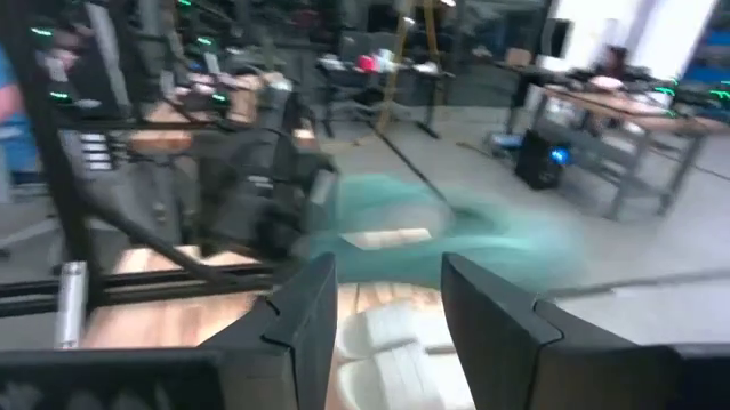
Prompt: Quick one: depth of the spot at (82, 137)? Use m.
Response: Roughly 1.52 metres.

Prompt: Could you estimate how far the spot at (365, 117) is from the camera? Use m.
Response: Somewhere near 5.12 metres.

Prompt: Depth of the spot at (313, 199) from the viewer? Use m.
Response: The depth is 0.37 metres.

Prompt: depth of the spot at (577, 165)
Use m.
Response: Its depth is about 3.58 metres.

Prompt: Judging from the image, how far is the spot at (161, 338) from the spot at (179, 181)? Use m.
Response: About 1.21 metres apart.

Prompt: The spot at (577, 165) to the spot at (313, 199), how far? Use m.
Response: Looks like 3.86 metres.

